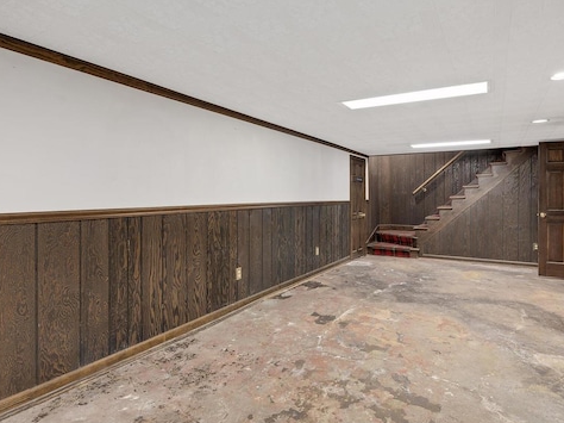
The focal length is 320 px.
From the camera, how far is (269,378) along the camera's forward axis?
92.9 inches

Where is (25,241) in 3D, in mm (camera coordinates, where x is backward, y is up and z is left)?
(-2245, -178, 1585)

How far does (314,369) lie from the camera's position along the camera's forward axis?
7.96ft

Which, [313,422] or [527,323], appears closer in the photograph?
[313,422]

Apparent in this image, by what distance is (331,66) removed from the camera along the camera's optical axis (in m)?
2.24

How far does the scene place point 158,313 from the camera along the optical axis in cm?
300

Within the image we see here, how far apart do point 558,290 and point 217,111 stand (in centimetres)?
502

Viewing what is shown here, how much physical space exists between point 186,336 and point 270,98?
2.35 metres

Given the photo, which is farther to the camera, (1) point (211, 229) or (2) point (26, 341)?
(1) point (211, 229)

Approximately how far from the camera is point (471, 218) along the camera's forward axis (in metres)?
6.09

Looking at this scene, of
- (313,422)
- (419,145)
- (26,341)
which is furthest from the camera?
(419,145)

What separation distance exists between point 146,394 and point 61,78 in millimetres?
2197

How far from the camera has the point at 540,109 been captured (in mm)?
3089

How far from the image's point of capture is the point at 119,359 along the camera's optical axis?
2722 millimetres

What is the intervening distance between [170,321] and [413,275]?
3.76 meters

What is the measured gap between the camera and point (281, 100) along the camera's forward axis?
314 cm

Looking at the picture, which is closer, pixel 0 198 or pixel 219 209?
pixel 0 198

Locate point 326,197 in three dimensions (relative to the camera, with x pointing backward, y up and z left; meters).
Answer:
(-5.62, 0.26, -0.82)

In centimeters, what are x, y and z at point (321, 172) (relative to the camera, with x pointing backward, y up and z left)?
(-546, 68, -71)

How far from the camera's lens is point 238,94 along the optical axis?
9.89 ft

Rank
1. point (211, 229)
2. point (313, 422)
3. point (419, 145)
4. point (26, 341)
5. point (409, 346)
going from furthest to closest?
point (419, 145) → point (211, 229) → point (409, 346) → point (26, 341) → point (313, 422)

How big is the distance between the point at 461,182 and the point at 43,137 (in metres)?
7.63

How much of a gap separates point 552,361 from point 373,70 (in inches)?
103
